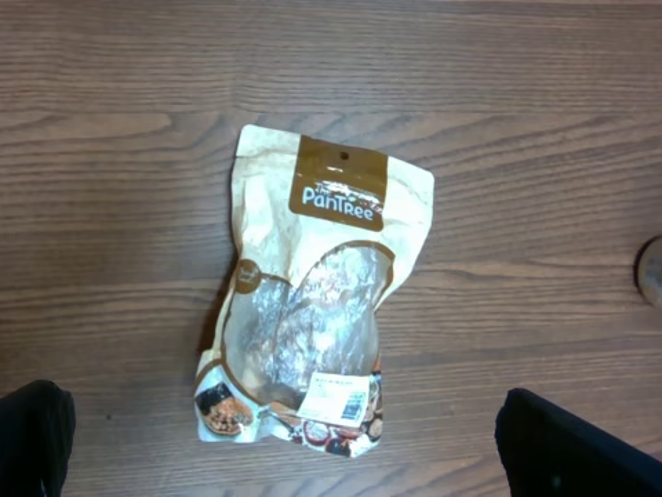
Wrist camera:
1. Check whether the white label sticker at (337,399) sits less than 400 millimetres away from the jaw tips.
Yep
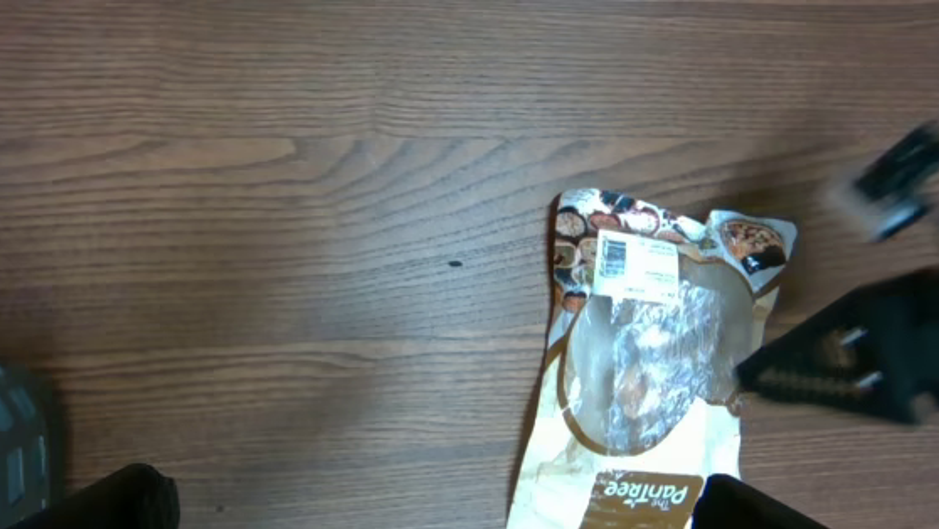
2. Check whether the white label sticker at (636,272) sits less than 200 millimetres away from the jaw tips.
Nope
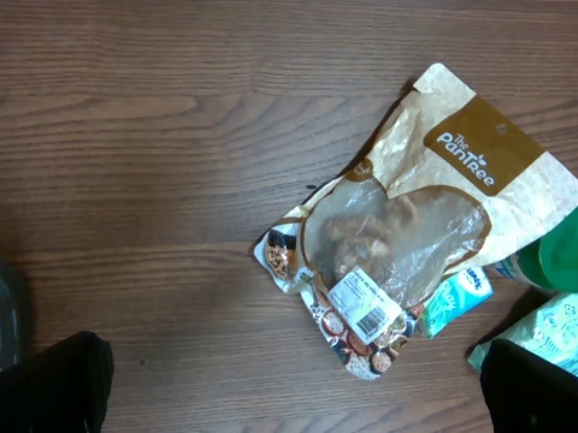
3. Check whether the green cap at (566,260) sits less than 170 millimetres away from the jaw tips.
Nope
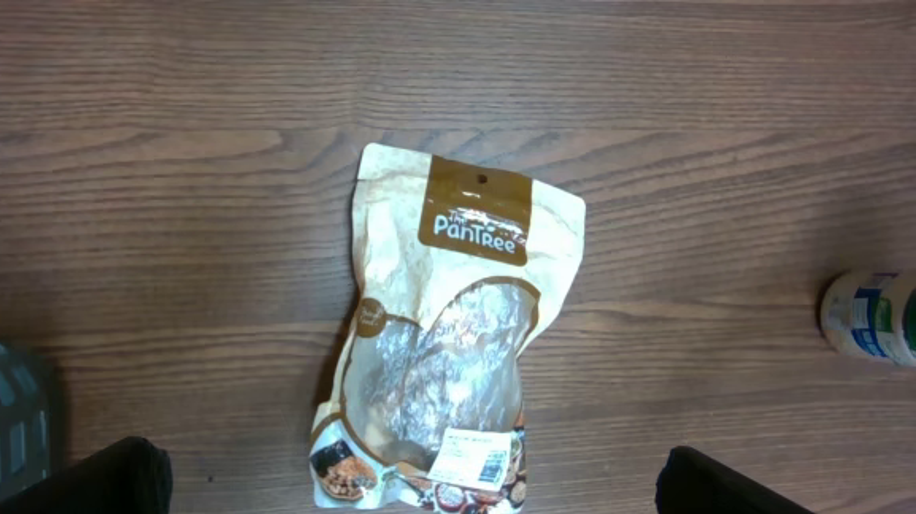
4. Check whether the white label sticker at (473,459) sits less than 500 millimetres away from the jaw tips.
Yep
